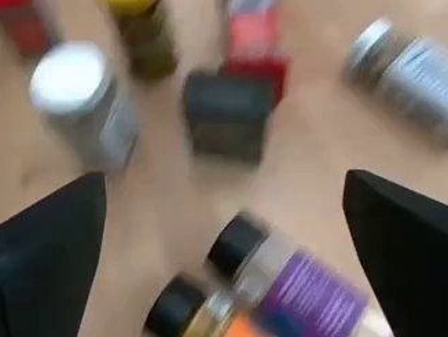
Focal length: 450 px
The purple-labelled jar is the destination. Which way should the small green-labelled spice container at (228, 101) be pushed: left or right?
right
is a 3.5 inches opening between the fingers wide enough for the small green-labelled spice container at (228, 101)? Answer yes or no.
yes
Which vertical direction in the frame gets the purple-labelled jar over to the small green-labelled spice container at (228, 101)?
up
